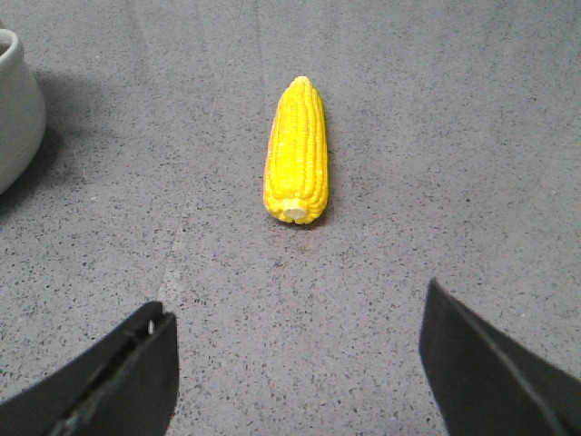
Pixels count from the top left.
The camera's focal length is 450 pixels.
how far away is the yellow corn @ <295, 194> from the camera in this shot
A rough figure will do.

approx. 13 inches

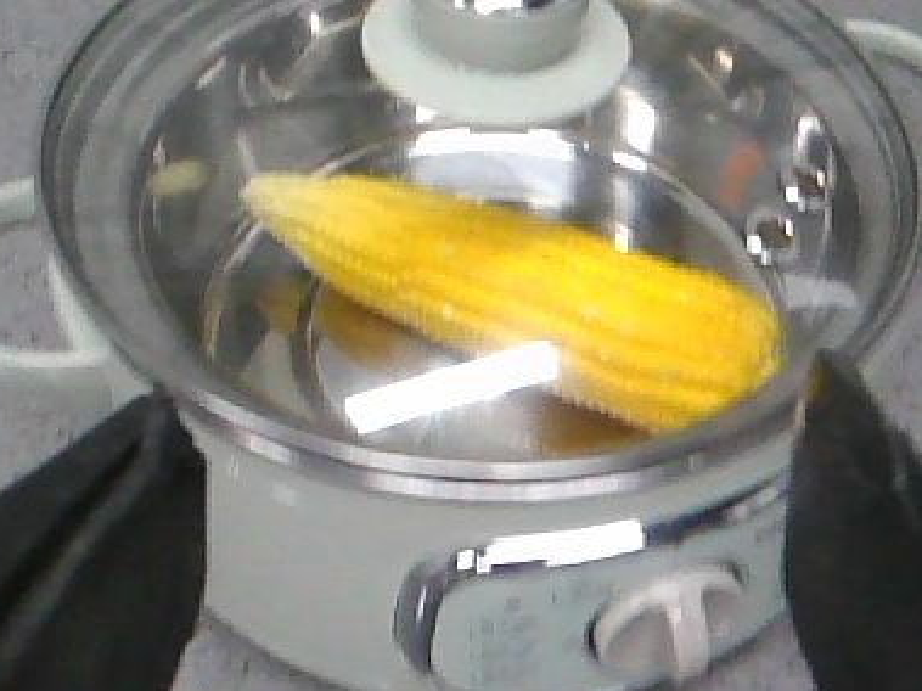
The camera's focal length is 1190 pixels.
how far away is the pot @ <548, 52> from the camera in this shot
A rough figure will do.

approx. 11 inches

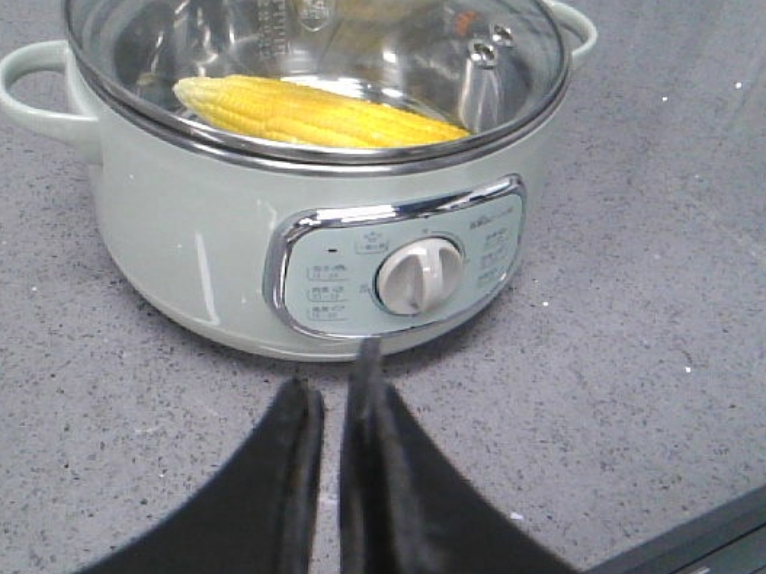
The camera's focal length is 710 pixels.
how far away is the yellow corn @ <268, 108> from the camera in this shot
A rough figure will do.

approx. 15 inches

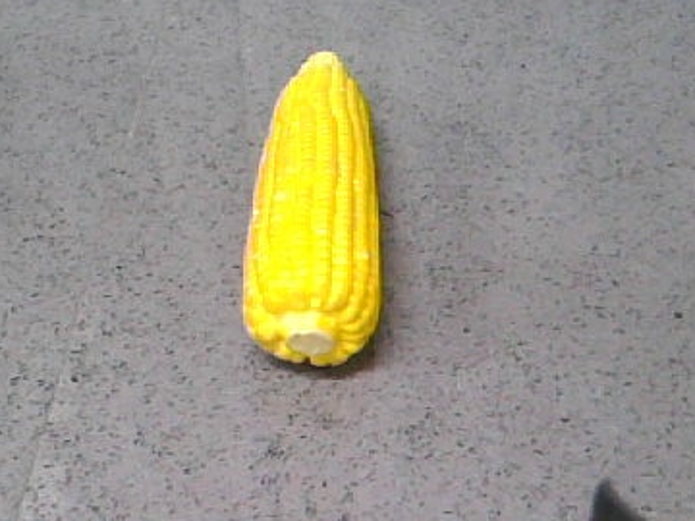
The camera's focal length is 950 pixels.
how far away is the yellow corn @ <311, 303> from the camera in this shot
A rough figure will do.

approx. 13 inches

